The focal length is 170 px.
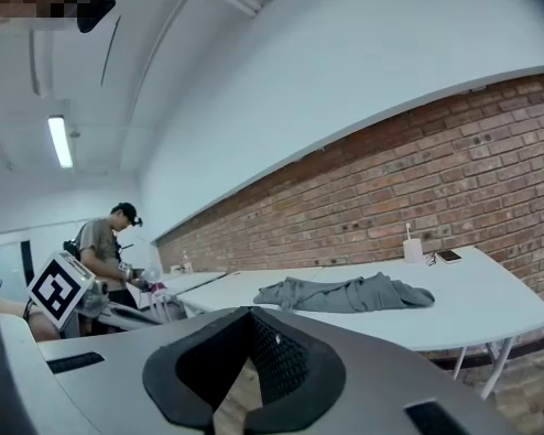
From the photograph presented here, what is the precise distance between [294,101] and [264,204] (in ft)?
2.289

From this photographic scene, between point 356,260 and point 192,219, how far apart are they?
181.0 cm

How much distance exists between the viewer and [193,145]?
150.8cm

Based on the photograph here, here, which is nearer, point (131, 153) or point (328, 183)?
point (328, 183)

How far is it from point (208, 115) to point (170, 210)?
1.370 m

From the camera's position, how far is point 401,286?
38.3 centimetres

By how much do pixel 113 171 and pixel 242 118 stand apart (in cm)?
367.1

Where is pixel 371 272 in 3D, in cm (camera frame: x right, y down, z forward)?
(47.0, 24.9, 70.7)

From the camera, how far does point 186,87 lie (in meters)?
1.523

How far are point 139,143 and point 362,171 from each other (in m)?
3.405

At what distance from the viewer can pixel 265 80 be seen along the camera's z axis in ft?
3.060

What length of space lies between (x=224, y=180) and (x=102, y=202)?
3.258 metres

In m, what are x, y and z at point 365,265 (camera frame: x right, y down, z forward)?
(0.495, 0.248, 0.814)

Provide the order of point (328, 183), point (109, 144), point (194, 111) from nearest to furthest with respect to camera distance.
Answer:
1. point (328, 183)
2. point (194, 111)
3. point (109, 144)

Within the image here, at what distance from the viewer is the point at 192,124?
149.5 cm

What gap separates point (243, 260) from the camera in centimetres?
140.7

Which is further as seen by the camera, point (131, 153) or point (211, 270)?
point (131, 153)

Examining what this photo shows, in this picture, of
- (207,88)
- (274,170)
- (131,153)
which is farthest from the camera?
(131,153)

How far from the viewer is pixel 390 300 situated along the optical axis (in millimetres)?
384

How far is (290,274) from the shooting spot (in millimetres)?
1006

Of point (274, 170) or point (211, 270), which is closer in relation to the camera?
point (274, 170)

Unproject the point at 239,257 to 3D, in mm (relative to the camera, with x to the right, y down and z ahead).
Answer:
(-288, 357, 1443)

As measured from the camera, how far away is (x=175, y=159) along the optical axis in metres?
1.776
